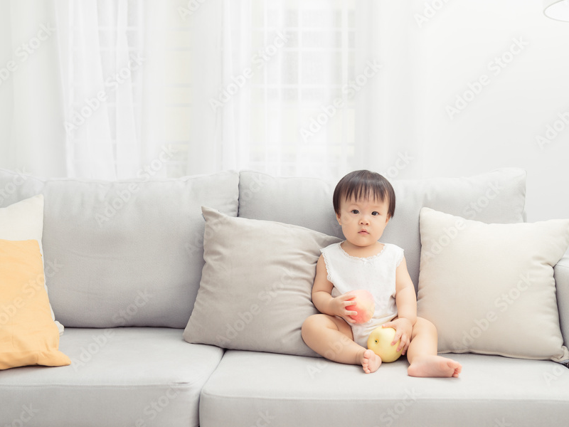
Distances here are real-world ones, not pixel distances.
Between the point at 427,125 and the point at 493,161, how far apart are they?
36 centimetres

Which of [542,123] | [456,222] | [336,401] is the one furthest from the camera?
[542,123]

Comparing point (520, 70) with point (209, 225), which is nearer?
point (209, 225)

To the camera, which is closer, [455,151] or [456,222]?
[456,222]

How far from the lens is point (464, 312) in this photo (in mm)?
1406

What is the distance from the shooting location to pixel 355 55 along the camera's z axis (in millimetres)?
2248

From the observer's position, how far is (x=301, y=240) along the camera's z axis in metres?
1.56

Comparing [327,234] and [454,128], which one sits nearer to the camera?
[327,234]

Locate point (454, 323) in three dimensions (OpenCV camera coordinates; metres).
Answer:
(0.50, 0.32, 1.40)

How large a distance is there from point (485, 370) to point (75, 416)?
3.43 feet

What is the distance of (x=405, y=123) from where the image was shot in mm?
2213

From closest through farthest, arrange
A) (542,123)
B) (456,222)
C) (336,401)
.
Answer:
1. (336,401)
2. (456,222)
3. (542,123)

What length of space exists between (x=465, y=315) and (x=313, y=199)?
622 millimetres

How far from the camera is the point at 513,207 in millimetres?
1617

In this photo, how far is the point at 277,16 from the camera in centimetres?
229

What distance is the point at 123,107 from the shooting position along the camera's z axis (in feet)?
7.63

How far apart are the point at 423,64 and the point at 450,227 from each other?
3.34 feet

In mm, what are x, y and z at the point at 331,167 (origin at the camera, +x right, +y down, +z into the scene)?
(227, -220, 2302)

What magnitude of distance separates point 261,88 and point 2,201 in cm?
120

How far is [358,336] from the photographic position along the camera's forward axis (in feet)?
4.71

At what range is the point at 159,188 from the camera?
5.69 ft

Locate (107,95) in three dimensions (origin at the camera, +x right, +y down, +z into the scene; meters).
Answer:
(-0.86, -0.57, 2.33)

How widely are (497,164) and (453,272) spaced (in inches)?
41.6
